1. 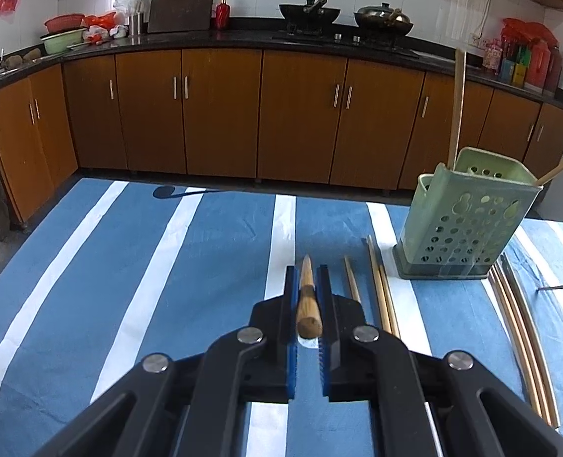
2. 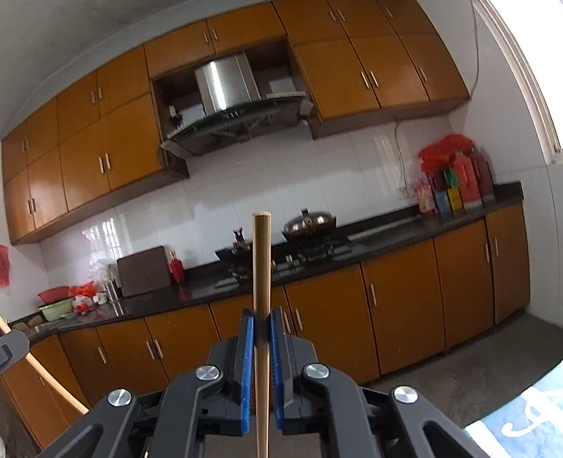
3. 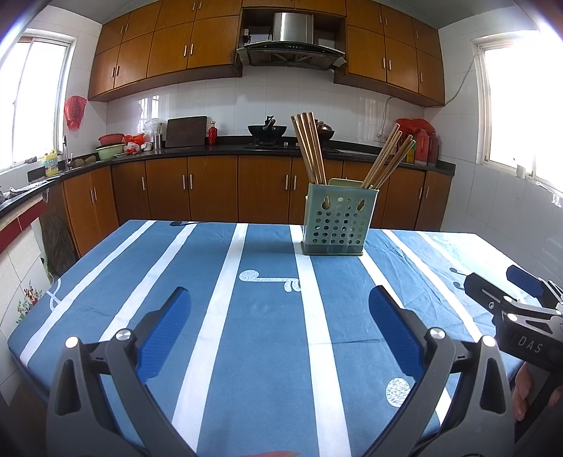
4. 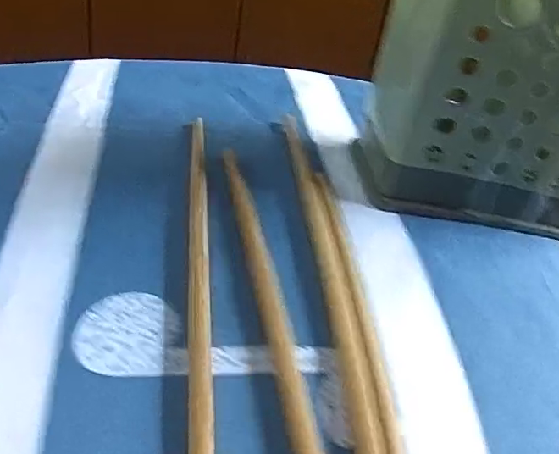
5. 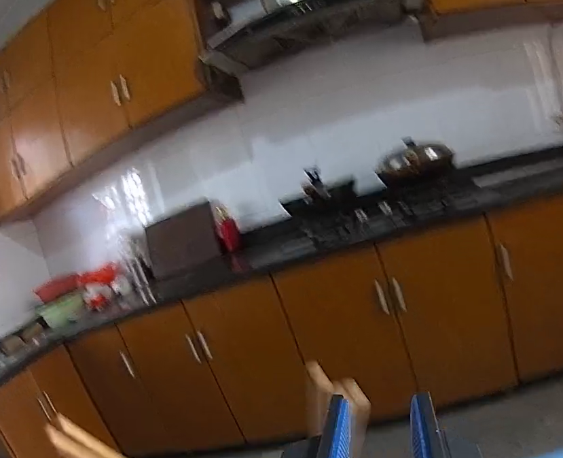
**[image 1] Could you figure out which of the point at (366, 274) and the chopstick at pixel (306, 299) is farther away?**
the point at (366, 274)

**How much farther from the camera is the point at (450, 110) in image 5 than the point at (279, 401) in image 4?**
1627 mm

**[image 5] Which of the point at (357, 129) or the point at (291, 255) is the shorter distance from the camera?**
the point at (291, 255)

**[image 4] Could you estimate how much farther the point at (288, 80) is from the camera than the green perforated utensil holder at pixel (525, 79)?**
129 mm

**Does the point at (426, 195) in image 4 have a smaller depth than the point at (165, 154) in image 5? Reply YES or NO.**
YES

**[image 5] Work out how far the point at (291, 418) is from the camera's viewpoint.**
1564 mm

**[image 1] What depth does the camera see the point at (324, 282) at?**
110 mm

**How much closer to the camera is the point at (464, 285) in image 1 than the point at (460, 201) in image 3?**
1156 mm

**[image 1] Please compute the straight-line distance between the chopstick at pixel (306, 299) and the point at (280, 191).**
1528 mm

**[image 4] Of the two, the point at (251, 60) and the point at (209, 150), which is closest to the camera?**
the point at (209, 150)

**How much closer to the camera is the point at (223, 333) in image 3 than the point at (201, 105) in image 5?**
1608 mm

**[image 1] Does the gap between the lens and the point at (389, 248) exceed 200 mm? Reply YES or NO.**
YES

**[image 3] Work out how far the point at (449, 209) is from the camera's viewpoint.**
1615 mm

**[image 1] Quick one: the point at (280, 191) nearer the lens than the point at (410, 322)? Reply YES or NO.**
NO

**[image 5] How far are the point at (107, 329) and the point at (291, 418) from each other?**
897 mm

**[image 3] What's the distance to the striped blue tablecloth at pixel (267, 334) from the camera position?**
243 mm

